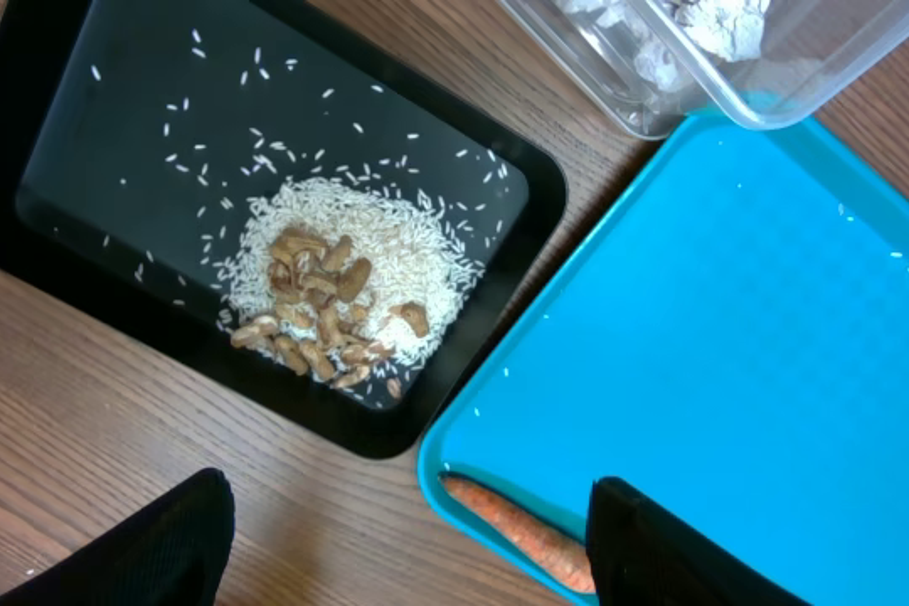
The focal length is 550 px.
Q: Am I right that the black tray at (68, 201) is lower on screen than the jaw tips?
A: no
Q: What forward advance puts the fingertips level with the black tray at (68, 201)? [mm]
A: ~227 millimetres
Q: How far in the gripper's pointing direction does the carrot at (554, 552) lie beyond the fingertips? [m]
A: ~0.164 metres
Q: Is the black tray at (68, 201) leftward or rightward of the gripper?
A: left
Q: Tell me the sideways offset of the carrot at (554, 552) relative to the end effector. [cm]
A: 8.8 centimetres right
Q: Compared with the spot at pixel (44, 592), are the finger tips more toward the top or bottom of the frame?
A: top
